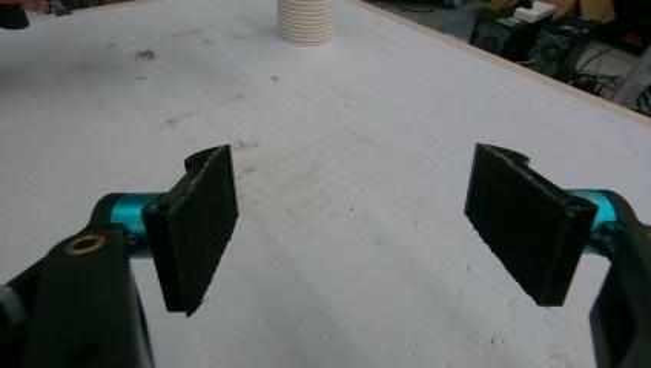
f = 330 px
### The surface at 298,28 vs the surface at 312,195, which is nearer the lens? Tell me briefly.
Looks like the surface at 312,195.

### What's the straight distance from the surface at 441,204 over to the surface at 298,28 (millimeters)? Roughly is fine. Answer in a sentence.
I'd say 288 millimetres.

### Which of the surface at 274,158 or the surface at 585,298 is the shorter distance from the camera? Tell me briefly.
The surface at 585,298, by the look of it.

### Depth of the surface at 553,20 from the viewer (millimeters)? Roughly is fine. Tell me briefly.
1445 millimetres.

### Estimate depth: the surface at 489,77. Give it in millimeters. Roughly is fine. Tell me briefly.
382 millimetres, roughly.

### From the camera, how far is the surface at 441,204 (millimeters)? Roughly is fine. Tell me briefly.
Somewhere near 238 millimetres.

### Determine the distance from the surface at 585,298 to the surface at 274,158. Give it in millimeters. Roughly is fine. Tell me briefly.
Somewhere around 222 millimetres.

